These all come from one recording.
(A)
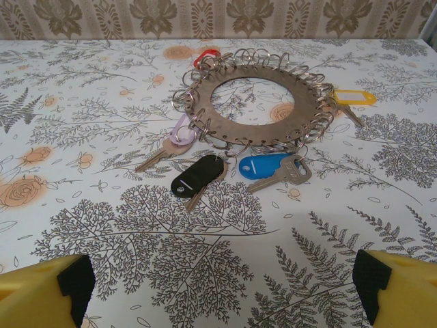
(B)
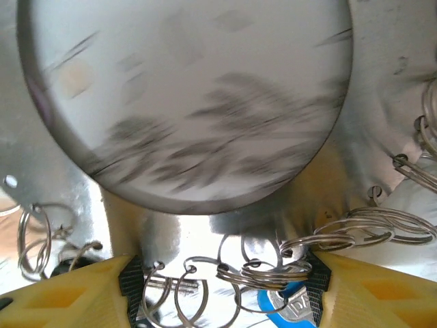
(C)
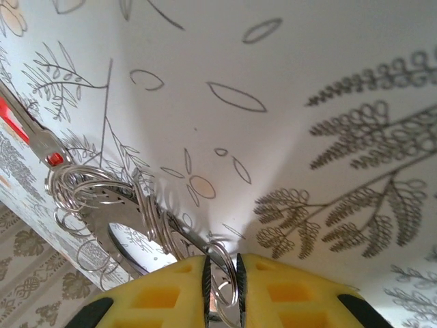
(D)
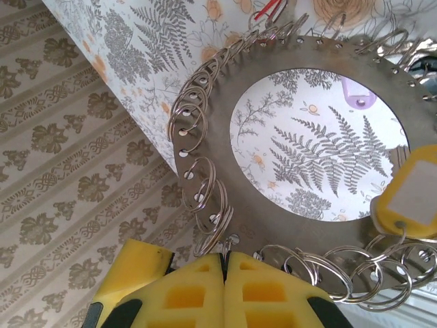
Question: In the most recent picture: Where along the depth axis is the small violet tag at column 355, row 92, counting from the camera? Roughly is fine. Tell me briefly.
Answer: The camera is 20 centimeters from the small violet tag at column 355, row 92.

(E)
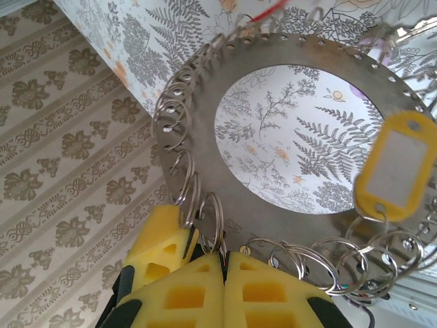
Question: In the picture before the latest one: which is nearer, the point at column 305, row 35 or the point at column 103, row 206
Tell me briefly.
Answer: the point at column 305, row 35

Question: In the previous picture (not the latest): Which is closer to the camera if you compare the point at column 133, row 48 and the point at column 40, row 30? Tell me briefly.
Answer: The point at column 133, row 48, it seems.

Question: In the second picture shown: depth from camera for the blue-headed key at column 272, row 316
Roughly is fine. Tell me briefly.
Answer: The camera is 10 centimeters from the blue-headed key at column 272, row 316.

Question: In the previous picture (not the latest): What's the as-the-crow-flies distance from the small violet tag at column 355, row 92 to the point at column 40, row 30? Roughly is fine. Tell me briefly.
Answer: My estimate is 67 centimeters.

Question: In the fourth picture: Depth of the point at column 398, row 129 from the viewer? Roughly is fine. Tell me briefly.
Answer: The point at column 398, row 129 sits about 19 centimeters away.

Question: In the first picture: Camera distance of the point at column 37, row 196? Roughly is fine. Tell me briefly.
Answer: Approximately 20 centimeters.

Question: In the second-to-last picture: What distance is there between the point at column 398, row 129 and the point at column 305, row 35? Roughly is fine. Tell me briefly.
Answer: 10 centimeters or so.

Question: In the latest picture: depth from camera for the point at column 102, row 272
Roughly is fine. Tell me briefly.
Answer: Its depth is about 60 centimeters.

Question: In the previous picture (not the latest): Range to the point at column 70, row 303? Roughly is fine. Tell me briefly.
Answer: 58 centimeters, roughly.

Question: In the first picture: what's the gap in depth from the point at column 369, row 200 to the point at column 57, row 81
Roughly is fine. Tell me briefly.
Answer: It's 11 centimeters farther away.

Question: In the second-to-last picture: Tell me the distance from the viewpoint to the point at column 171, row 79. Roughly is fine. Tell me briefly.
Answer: Maybe 37 centimeters.

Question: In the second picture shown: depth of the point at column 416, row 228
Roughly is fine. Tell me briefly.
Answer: The camera is 8 centimeters from the point at column 416, row 228.

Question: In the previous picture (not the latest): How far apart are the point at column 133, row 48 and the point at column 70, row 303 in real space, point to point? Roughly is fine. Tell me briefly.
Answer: Roughly 55 centimeters in a straight line.

